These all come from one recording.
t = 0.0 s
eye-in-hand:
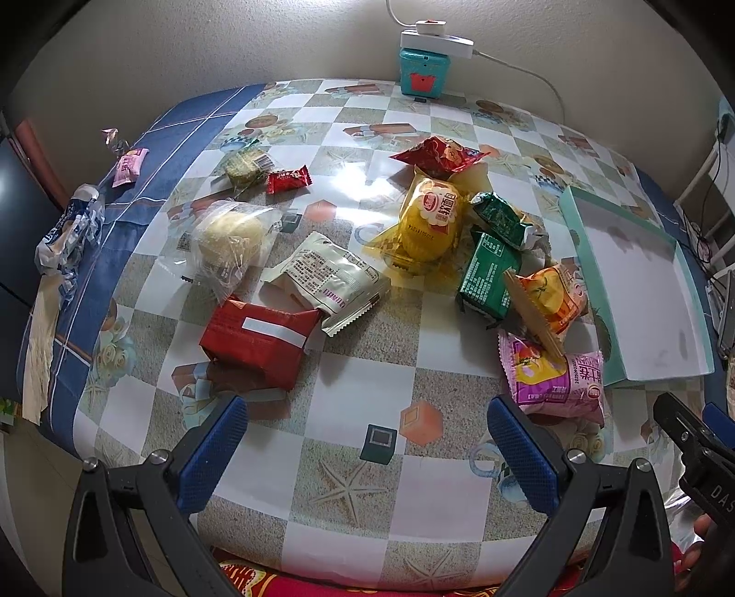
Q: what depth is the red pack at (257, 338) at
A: 17.1 cm
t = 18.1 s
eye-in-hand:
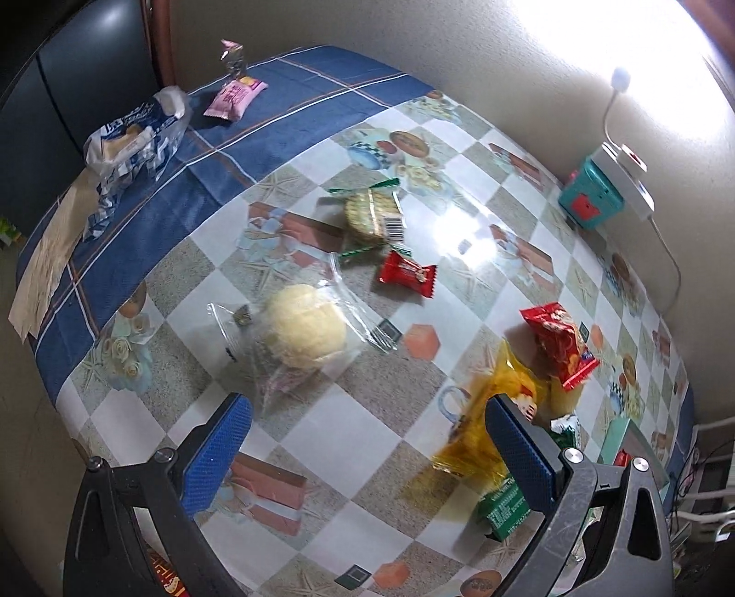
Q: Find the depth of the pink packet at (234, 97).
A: 23.8 cm
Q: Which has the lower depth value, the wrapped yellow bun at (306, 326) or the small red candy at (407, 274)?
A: The wrapped yellow bun
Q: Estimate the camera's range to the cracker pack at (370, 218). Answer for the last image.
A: 22.4 cm
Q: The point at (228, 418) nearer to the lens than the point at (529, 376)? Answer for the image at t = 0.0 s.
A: Yes
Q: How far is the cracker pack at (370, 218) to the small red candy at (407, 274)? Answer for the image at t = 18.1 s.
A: 5.6 cm
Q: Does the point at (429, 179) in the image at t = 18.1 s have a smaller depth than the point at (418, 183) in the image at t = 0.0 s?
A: No
